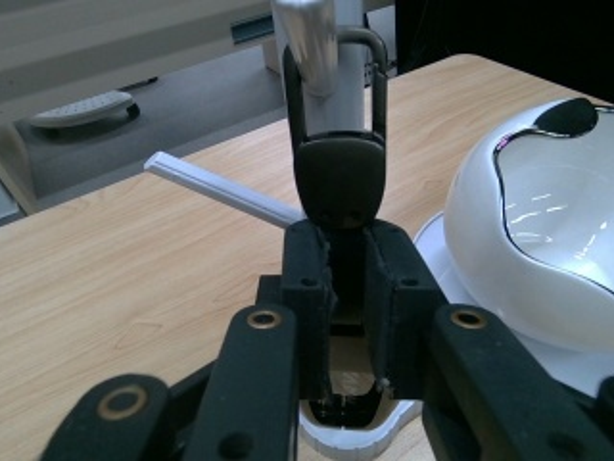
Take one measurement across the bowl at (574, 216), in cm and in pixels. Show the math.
Physical size ≈ 12.1 cm
Opposite edges: (574, 100), (574, 348)
Size in pixels = 348 − 100 = 248 px
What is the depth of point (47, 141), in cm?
174.6
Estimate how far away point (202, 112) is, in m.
1.796
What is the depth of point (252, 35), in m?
1.438
